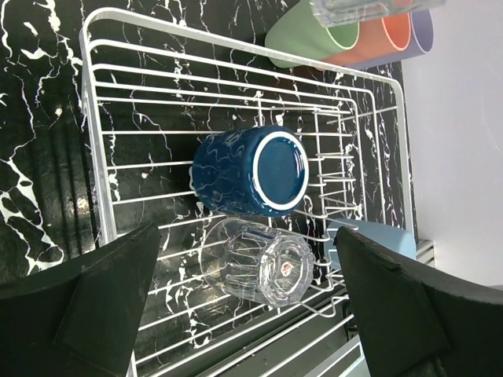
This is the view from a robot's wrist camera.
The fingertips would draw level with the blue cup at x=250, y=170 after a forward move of 94 mm.
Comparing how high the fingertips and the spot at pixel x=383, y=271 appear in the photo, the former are higher.
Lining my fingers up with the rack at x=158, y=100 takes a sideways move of 97 mm left.
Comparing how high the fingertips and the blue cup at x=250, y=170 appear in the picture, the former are lower.
